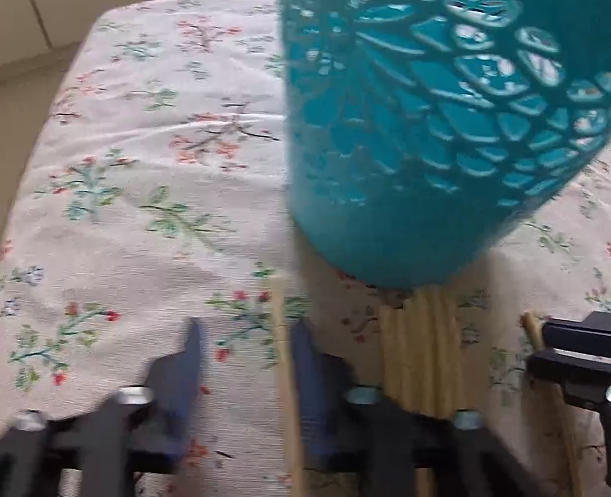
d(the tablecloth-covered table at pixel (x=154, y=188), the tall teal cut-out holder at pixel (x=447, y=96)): 0.136 meters
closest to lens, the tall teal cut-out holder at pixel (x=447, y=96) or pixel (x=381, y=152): The tall teal cut-out holder at pixel (x=447, y=96)
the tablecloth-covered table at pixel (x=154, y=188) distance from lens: 0.154 meters
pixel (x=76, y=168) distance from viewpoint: 0.153 meters
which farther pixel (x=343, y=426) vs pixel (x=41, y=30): Pixel (x=41, y=30)
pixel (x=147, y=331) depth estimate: 0.123 meters
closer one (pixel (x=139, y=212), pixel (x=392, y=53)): Pixel (x=392, y=53)
